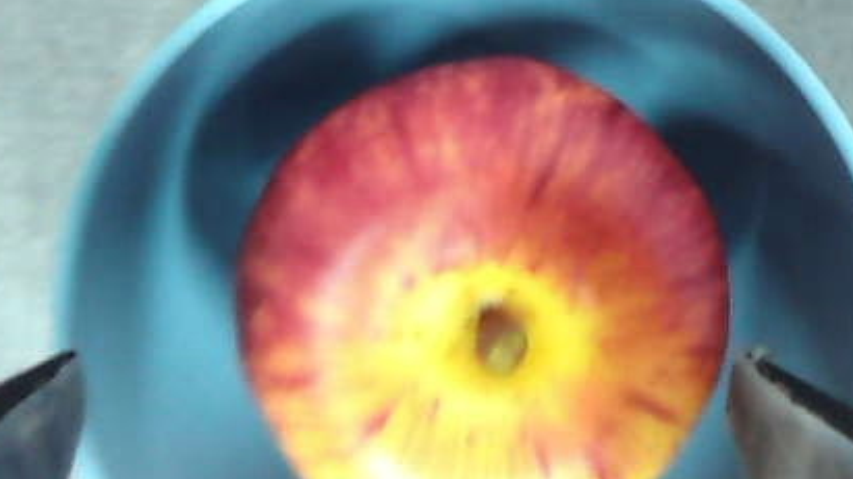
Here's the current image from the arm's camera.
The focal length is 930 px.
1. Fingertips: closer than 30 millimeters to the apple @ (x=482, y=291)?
yes
